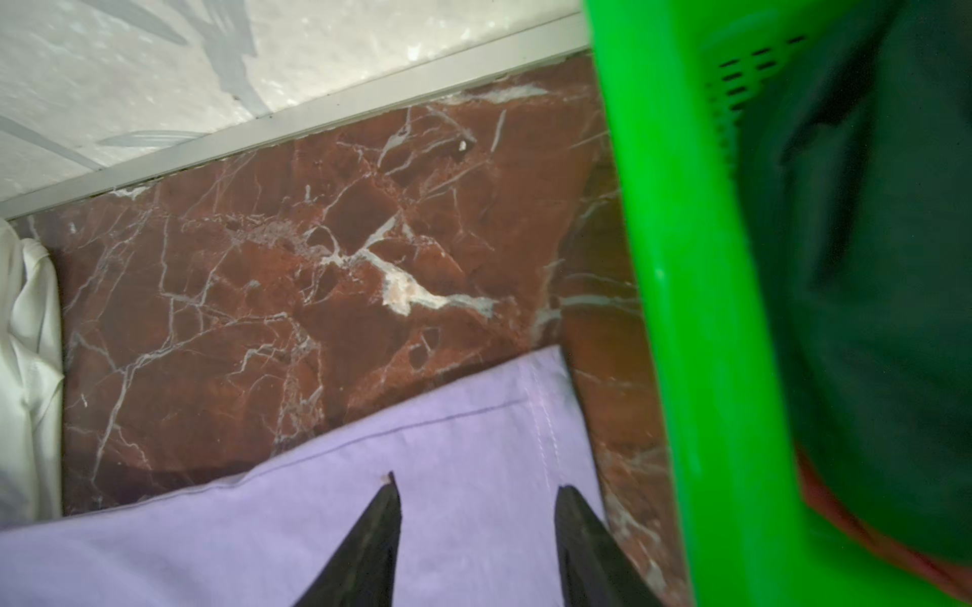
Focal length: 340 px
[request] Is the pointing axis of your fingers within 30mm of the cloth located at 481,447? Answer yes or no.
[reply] no
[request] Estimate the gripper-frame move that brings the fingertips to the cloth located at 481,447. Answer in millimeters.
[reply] 5mm right, 41mm down, 54mm forward
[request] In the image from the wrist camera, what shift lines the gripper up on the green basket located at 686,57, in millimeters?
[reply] 41mm right, 97mm up
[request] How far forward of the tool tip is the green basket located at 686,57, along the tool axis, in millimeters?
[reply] 15mm
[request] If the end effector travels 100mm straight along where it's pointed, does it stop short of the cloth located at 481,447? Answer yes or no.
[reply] no
